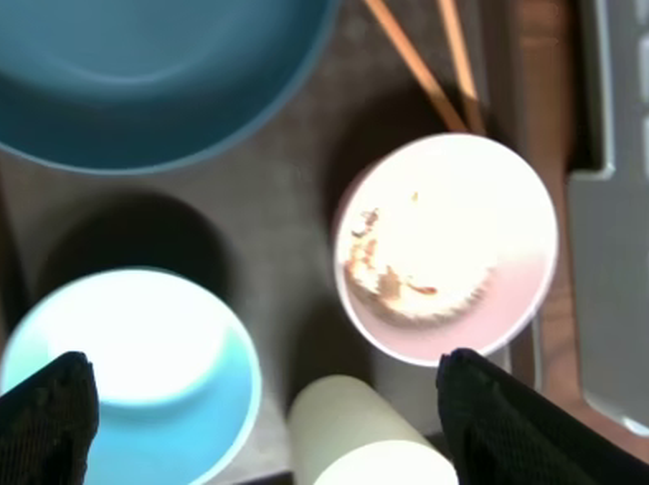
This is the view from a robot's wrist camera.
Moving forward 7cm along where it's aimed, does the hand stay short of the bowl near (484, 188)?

yes

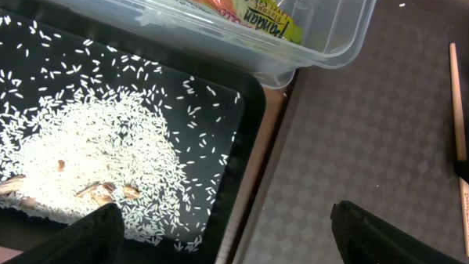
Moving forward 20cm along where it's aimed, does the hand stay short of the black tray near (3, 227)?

no

